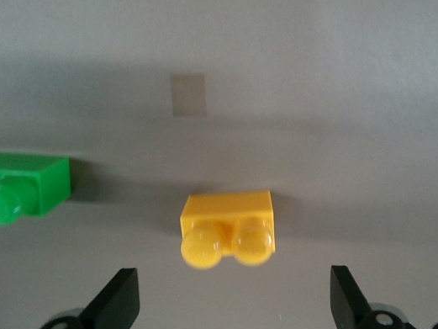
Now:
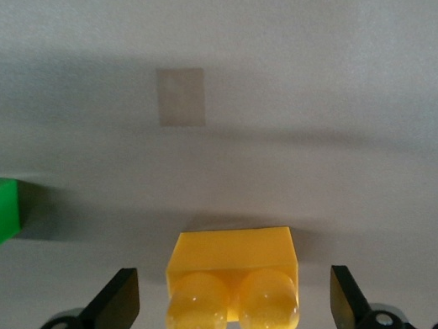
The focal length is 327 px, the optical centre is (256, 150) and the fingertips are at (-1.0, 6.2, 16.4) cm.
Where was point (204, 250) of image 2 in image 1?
[207, 205]
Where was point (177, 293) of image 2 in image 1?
[188, 232]
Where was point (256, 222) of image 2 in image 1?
[245, 186]
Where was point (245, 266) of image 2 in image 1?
[235, 215]
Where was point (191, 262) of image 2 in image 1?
[197, 213]
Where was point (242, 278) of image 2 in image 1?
[234, 224]
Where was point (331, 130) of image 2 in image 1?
[300, 118]
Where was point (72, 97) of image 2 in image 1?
[109, 96]
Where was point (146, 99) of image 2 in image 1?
[163, 97]
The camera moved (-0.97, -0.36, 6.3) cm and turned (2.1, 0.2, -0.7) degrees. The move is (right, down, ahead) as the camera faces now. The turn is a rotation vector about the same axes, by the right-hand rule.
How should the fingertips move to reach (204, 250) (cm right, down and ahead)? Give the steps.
Same point in image 1: (207, 205)
Lens distortion: small
Without the rotation = (207, 205) rotated by (-2.1, -0.2, 0.7) degrees = (205, 217)
Parallax in y = 217 - 250 = -33 px
Pixels from centre = 217 - 150 = 67 px
Depth = (focal length * move down - pixels from centre * move ahead) / parallax = (327 * (-0.36) - 67 * 6.3) / (-33) = (-117.72 - 422.1) / (-33) = -539.82 / (-33) = 16.4 cm
Right of the camera = (x - centre x) * depth / focal length = (204 - 256) * 16.4 / 327 = -2.6 cm
Down from the camera = (y - centre y) * depth / focal length = (250 - 150) * 16.4 / 327 = 5.0 cm
From the fingertips = (right, down, depth) - fingertips = (-2.6, 5.0, 16.4) - (-1.0, 6.2, 16.4) = (-1.6, -1.2, 0.0) cm
Between the fingers? maybe
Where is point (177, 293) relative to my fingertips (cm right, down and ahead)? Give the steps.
Same point in image 1: (188, 232)
Lens distortion: small
Without the rotation = (188, 232) rotated by (-2.1, -0.2, 0.7) degrees = (185, 244)
Parallax in y = 244 - 293 = -49 px
Pixels from centre = 244 - 150 = 94 px
Depth = (focal length * move down - pixels from centre * move ahead) / parallax = (327 * (-0.36) - 94 * 6.3) / (-49) = (-117.72 - 592.2) / (-49) = -709.92 / (-49) = 14.5 cm
Right of the camera = (x - centre x) * depth / focal length = (177 - 256) * 14.5 / 327 = -3.5 cm
Down from the camera = (y - centre y) * depth / focal length = (293 - 150) * 14.5 / 327 = 6.3 cm
From the fingertips = (right, down, depth) - fingertips = (-3.5, 6.3, 14.5) - (-1.0, 6.2, 16.4) = (-2.5, 0.1, -1.9) cm
Between the fingers? maybe
